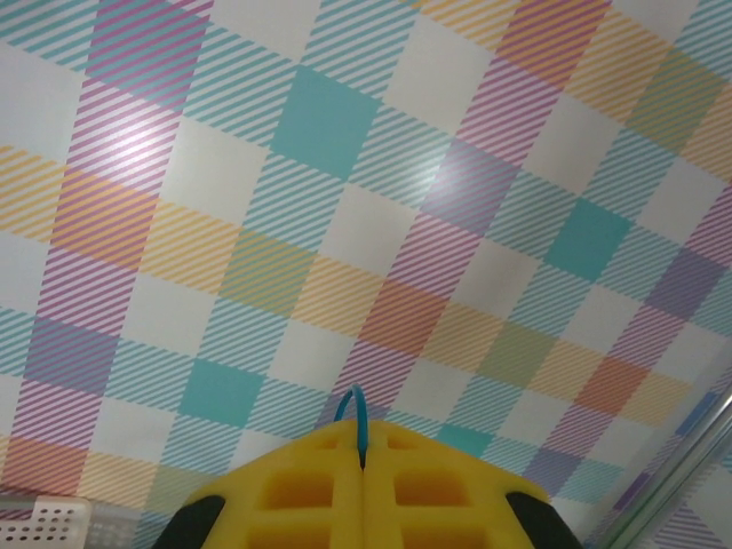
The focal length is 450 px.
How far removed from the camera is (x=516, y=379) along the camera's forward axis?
2.046 ft

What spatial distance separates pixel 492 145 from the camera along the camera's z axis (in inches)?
19.12

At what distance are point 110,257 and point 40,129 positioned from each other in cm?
13.5

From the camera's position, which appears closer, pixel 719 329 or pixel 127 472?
pixel 127 472

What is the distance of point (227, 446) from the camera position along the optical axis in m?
0.596

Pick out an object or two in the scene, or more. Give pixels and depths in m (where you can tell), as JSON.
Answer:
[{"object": "short blue strand", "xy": [358, 414]}, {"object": "checked wall", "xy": [343, 229], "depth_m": 0.500}]

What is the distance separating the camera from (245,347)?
54.0 cm

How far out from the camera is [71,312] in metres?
0.491

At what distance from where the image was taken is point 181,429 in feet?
1.883

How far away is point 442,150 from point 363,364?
0.278 m

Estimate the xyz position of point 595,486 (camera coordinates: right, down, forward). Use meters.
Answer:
(0.395, 0.353, 0.745)

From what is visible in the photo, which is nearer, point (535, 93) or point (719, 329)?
point (535, 93)

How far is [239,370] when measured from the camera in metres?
0.551

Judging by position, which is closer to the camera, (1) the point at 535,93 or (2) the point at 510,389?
(1) the point at 535,93

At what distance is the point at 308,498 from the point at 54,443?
0.633 metres

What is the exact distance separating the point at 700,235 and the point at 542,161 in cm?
25.6

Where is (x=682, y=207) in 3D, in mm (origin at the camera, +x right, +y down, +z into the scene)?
(401, -85, 552)

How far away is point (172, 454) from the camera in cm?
58.8
